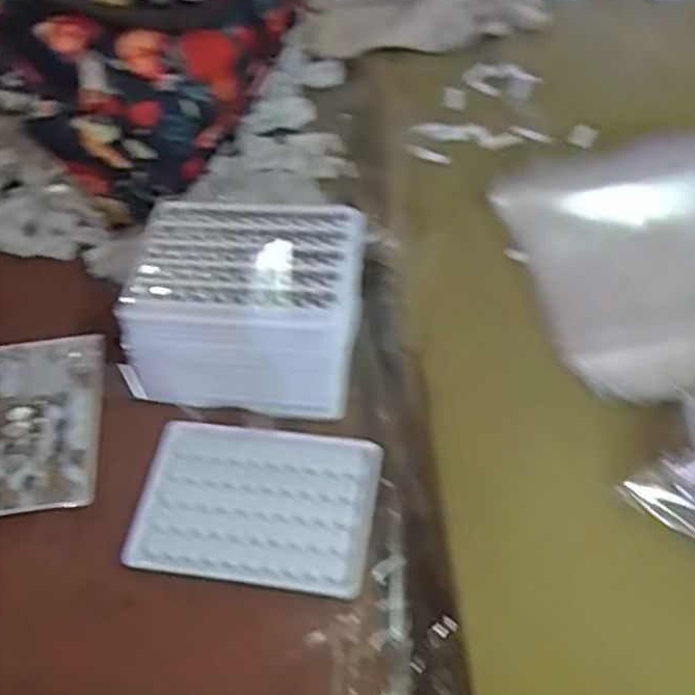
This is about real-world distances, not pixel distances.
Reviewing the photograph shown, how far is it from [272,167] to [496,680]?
1.356ft

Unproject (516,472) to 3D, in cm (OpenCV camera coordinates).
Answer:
(9.0, 6.6, 40.2)

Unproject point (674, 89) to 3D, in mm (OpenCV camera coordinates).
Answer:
(251, -197, 602)

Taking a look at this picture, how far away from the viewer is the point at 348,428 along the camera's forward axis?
1.523 feet

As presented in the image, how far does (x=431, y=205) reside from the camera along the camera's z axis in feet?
1.693

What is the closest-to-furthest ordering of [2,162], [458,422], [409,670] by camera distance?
[409,670], [458,422], [2,162]

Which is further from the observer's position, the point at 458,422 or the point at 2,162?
the point at 2,162

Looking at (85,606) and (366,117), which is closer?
(85,606)

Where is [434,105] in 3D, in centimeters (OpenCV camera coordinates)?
(6.6, -18.4, 59.5)

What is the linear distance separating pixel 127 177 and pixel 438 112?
237mm

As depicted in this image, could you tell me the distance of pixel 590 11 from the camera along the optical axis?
0.642m

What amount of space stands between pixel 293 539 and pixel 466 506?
0.099 meters

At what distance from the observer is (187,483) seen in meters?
0.449

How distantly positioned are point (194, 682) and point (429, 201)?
0.331 m

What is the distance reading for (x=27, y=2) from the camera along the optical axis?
51.0cm

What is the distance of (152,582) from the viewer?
412 mm

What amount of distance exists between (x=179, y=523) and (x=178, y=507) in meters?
0.012

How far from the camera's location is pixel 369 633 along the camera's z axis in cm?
38.9

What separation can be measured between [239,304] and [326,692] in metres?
0.209

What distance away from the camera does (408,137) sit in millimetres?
563

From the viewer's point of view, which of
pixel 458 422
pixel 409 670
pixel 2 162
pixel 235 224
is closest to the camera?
pixel 409 670

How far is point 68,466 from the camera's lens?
455 mm
